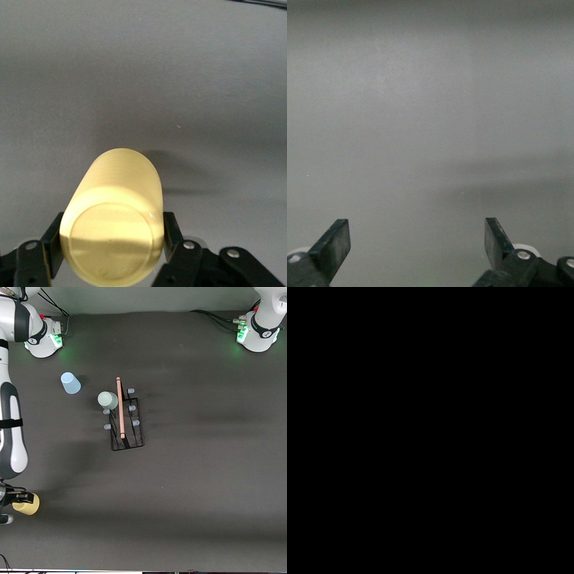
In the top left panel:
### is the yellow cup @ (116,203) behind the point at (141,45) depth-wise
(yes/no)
no

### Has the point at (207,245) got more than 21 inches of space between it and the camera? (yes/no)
no

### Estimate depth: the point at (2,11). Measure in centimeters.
~23.0 centimeters

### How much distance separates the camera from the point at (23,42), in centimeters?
~23.3 centimeters

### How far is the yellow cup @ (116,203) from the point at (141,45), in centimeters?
~17.7 centimeters

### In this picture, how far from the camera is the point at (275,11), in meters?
~0.235 meters

